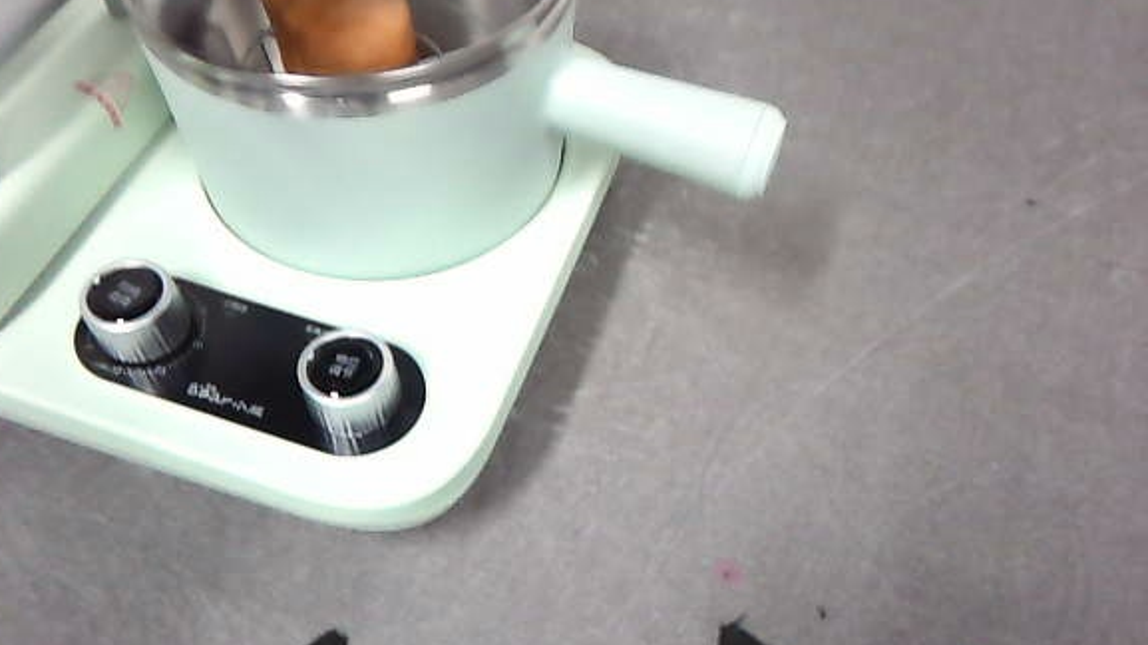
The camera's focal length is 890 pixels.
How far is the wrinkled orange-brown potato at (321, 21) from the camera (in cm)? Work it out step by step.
Physical span ≈ 4.9 cm
Opposite edges: (271, 21), (412, 21)
Span in pixels = 412 - 271 = 141 px
Depth = focal length * physical span / span in pixels = 890 * 4.9 / 141 = 30.9 cm
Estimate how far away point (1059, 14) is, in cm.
51.8
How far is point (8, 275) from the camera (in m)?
0.33
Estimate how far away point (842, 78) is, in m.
0.49
